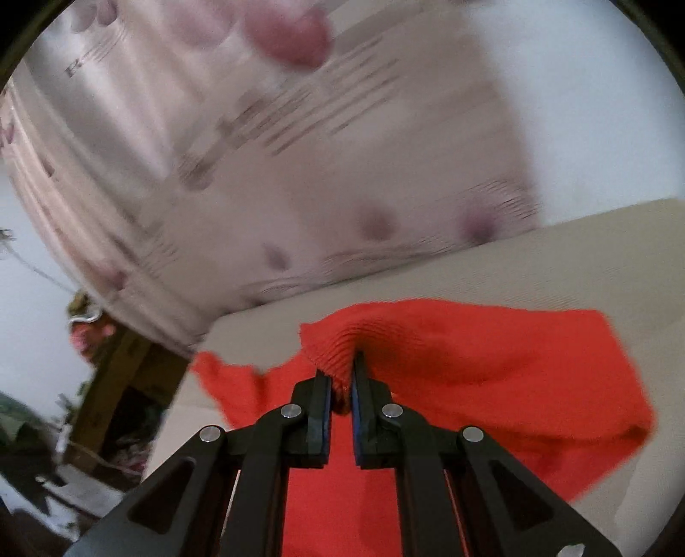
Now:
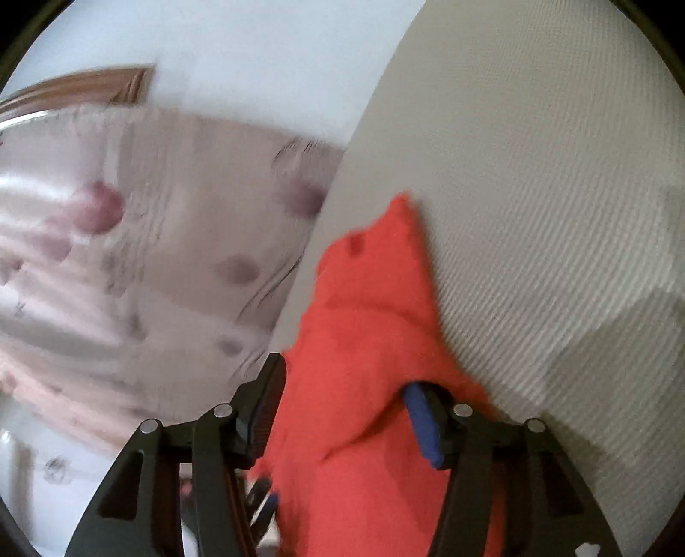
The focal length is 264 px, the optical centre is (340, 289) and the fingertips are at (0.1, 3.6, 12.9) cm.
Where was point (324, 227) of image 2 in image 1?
[469, 260]
